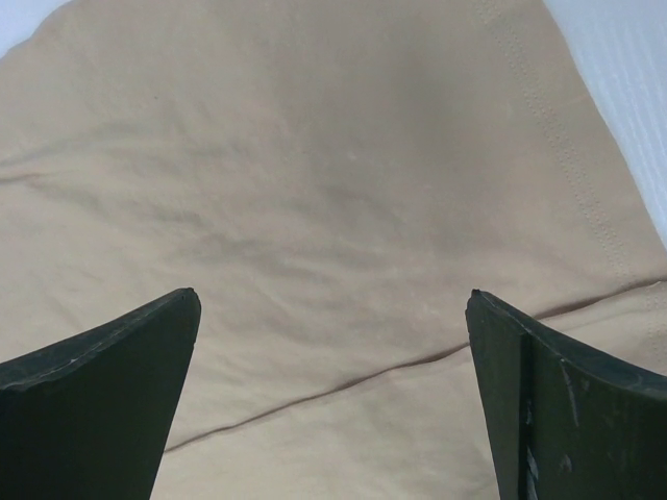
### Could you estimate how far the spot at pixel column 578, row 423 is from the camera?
7.3 centimeters

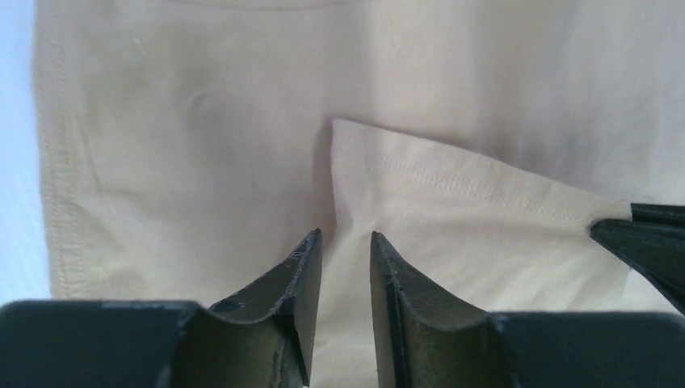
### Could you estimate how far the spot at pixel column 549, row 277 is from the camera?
22.4 centimeters

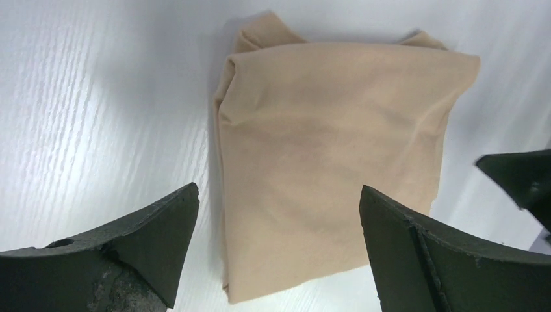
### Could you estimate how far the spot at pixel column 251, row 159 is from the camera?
22.0 centimeters

